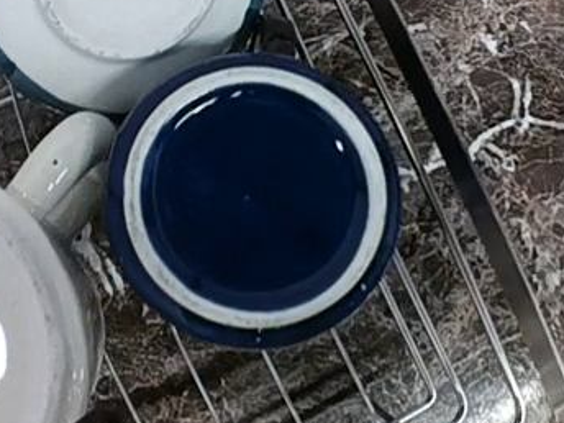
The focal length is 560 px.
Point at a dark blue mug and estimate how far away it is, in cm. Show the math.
Position in the image: (253, 191)
Edge pixels: (123, 267), (384, 136)
Size in pixels = sqrt((384 - 123)^2 + (267 - 136)^2) = 292 px
Real size ≈ 7.9 cm
Depth = focal length * real size / size in pixels = 560 * 7.9 / 292 = 15.2 cm
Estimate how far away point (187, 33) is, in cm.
16.4
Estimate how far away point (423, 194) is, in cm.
27.9
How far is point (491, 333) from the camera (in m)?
0.270
